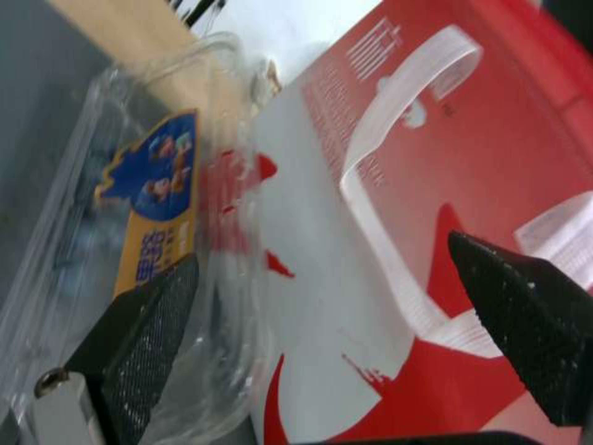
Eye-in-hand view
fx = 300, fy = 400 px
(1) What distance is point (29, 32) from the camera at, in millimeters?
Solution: It's about 210 mm away.
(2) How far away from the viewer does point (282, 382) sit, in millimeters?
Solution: It's 232 mm away.
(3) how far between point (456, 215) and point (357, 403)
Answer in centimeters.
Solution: They're about 11.4 cm apart.
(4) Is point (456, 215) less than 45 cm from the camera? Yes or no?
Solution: yes
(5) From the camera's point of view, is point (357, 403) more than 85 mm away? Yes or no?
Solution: yes
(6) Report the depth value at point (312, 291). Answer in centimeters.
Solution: Maybe 22.4 cm.
